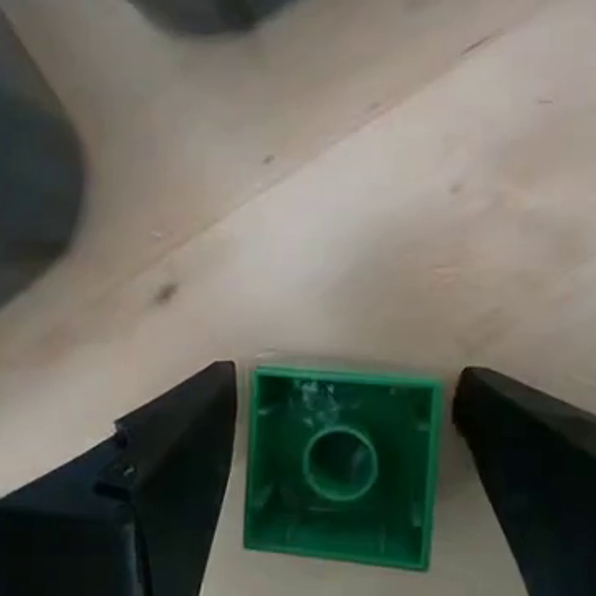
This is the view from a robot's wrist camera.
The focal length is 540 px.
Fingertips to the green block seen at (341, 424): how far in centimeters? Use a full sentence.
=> Distance from the claw tips to the green block is estimated at 1.1cm.
